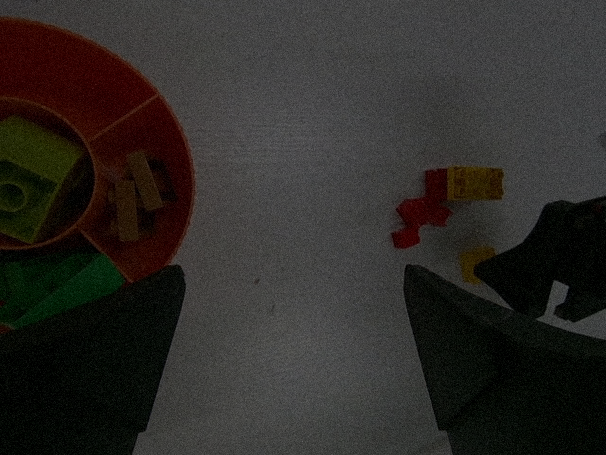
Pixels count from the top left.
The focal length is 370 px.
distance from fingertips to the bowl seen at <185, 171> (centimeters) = 10
